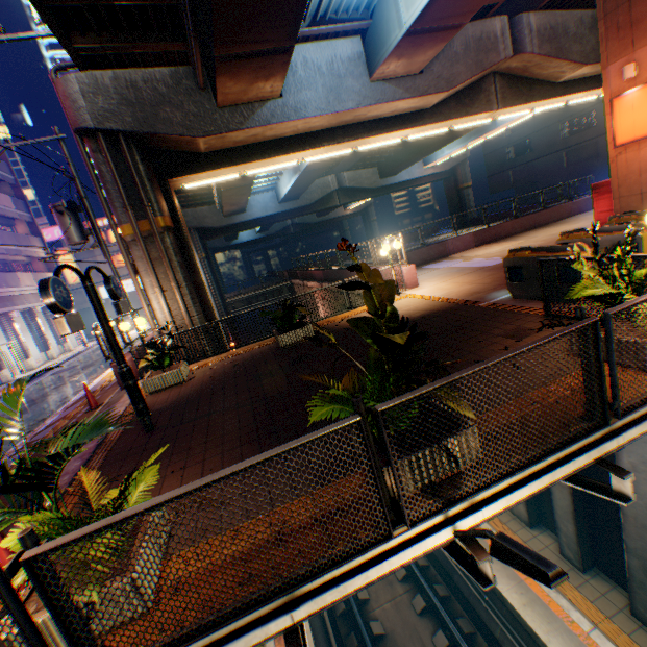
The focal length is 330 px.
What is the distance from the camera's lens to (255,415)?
611 centimetres

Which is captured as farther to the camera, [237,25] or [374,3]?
[374,3]

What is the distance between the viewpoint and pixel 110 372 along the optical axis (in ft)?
48.3

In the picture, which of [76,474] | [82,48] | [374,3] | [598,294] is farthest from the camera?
[374,3]

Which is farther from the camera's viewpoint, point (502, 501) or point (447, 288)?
point (447, 288)

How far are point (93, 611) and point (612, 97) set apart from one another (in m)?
18.2

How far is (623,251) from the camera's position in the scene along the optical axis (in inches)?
170

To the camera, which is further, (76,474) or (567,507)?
(567,507)

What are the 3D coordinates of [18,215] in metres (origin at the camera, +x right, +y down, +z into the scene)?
(-24.65, -8.76, 26.83)

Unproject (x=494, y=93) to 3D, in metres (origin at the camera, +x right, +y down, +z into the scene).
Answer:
(7.58, -10.23, 14.68)

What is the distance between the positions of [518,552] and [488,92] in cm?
1809

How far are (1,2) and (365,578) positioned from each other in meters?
92.5

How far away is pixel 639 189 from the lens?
1179 cm

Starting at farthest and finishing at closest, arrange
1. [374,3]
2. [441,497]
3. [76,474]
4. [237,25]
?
[374,3]
[237,25]
[76,474]
[441,497]

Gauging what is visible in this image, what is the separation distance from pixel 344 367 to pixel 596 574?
762 centimetres

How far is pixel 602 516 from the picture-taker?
285 inches

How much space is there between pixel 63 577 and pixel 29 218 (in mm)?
36654

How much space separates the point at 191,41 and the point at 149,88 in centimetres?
207

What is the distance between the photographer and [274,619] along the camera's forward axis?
2.73m

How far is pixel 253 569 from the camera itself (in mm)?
3028

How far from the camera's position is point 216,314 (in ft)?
42.6

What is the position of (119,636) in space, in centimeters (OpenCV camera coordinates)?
(-168, 257, 278)

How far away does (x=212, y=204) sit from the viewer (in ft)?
101
